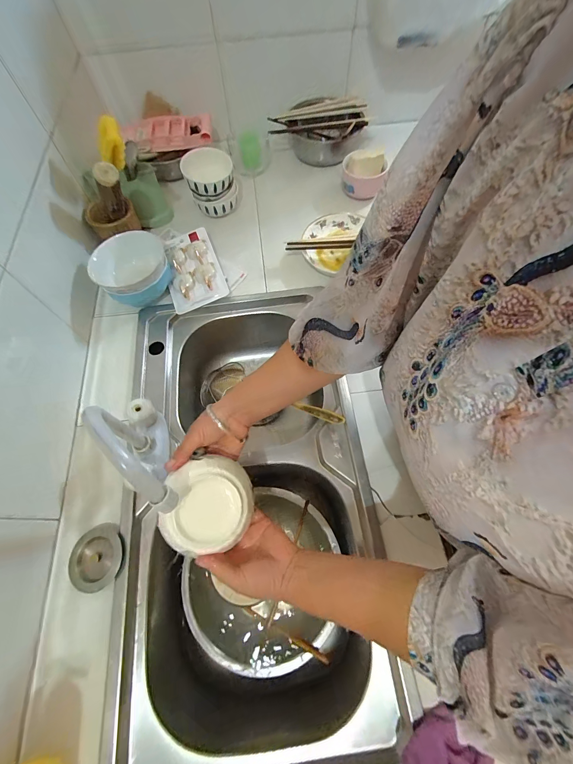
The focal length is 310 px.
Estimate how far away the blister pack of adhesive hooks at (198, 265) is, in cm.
69.1
